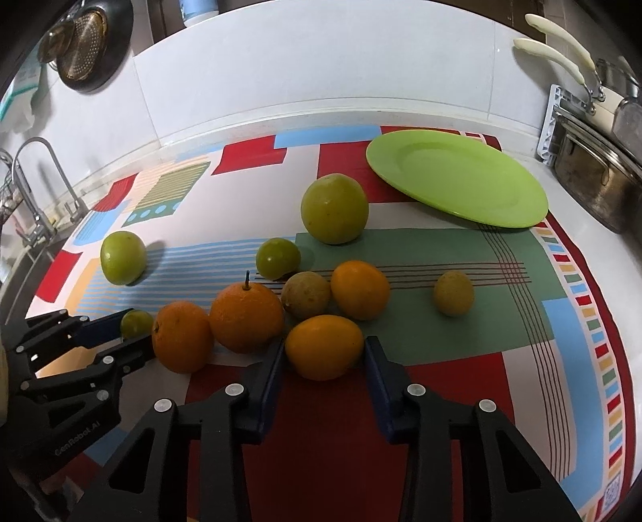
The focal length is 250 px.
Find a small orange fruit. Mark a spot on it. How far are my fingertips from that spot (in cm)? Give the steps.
Where the fingertips would meet: at (326, 344), depth ~ 12.9 cm
Small orange fruit: at (324, 347), depth ~ 10.3 cm
Forward = object depth - fingertip depth = 10.3 - 12.9 = -2.6 cm
Right of the fingertips ~ -0.1 cm
Down from the fingertips ~ -0.6 cm
Distance = sqrt(forward**2 + right**2 + down**2) = sqrt((-2.6)**2 + (-0.1)**2 + (-0.6)**2) = 2.7 cm
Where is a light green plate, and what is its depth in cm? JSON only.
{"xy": [458, 177], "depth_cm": 23.4}
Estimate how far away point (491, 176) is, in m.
0.233
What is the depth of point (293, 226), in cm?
20.3
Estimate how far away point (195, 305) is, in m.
0.123
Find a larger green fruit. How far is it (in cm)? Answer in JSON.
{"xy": [335, 209], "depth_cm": 15.6}
